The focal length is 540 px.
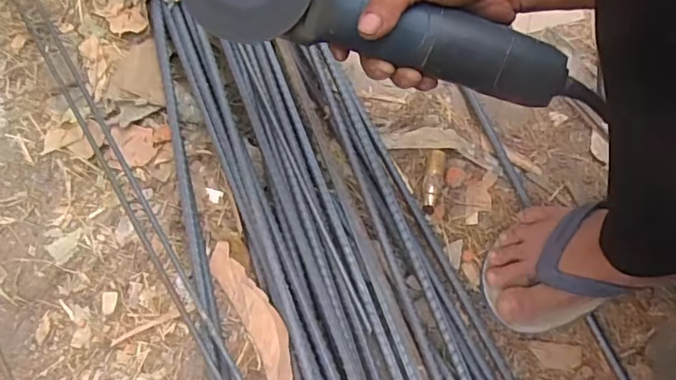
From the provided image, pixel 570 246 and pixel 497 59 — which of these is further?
pixel 570 246

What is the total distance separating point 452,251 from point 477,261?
0.089ft

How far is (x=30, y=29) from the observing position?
62.2cm

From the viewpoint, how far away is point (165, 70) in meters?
0.579

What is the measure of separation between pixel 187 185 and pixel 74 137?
0.156 meters

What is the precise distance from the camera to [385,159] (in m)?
0.587

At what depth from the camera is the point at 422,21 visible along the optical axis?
0.382 m

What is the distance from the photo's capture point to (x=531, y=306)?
0.501m

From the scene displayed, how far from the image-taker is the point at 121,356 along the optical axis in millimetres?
492

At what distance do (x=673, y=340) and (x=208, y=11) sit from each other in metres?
0.512

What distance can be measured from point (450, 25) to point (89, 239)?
1.297 feet

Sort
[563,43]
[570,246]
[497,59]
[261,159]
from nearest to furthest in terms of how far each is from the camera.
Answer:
[497,59]
[570,246]
[261,159]
[563,43]

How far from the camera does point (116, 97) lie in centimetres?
59.5

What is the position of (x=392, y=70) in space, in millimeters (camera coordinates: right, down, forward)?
(40, -89, 402)

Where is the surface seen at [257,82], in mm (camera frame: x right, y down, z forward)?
(-87, -115, 582)

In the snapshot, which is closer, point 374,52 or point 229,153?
point 374,52

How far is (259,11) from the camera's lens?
35.6cm

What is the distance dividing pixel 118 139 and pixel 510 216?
424 millimetres

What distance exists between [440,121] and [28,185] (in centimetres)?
44.6

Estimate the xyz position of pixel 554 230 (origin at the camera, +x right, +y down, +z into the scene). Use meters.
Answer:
(0.210, 0.039, 0.527)

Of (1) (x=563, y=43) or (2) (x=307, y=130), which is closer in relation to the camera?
(2) (x=307, y=130)

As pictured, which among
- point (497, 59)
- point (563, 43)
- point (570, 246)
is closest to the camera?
point (497, 59)

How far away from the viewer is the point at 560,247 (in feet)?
1.691
